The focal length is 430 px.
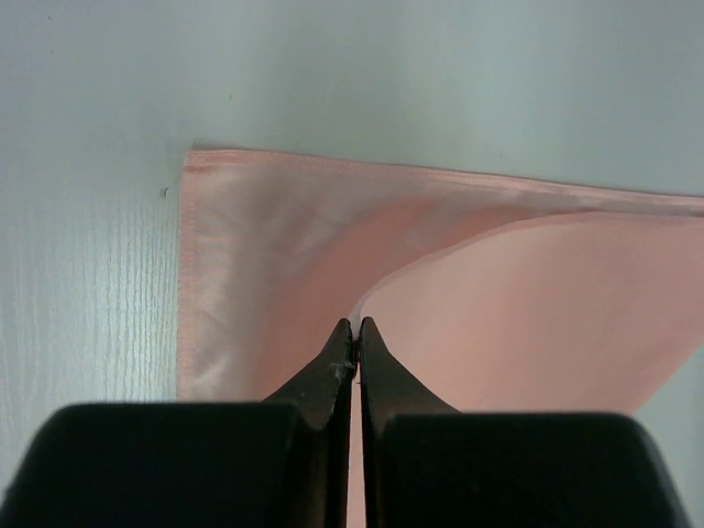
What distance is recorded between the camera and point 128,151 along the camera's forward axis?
206 millimetres

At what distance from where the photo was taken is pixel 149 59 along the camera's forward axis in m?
0.201

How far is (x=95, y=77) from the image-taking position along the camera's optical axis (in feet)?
0.643

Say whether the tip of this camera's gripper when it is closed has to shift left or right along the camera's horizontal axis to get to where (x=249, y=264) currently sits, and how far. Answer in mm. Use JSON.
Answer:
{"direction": "left", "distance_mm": 57}

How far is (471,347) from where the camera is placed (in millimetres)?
286

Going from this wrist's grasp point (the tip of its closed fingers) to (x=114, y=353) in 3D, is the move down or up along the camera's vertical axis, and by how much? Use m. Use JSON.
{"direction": "down", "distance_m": 0.027}

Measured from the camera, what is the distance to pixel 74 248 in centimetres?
20.7

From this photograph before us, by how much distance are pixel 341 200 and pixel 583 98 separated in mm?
171

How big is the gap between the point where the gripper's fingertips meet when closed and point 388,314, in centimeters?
11.5

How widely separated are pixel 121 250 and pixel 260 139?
89mm

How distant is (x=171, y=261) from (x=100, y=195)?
0.045m

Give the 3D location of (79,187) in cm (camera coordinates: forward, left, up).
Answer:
(20.3, 13.2, 3.7)

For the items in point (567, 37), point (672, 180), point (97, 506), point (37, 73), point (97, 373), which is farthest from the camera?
point (672, 180)

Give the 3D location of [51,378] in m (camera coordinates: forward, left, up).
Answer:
(0.216, 0.156, -0.057)

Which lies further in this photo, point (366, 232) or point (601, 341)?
point (601, 341)

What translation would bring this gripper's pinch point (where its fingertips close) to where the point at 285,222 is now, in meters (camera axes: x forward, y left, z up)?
(0.084, 0.038, 0.042)

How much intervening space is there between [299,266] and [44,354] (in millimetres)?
135

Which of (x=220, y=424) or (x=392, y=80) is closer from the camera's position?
(x=220, y=424)

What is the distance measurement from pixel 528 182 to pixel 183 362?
0.232 metres

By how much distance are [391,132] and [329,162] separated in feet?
0.128

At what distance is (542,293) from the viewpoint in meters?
0.291

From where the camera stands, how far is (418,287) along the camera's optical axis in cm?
26.4

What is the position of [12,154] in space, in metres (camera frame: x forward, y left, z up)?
(0.193, 0.156, 0.051)

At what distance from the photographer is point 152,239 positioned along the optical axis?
0.216 m

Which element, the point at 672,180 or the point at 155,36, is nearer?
the point at 155,36

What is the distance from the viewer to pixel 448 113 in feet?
0.812

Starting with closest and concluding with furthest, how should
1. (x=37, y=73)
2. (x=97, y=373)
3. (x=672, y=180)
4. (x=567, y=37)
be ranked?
(x=37, y=73)
(x=97, y=373)
(x=567, y=37)
(x=672, y=180)
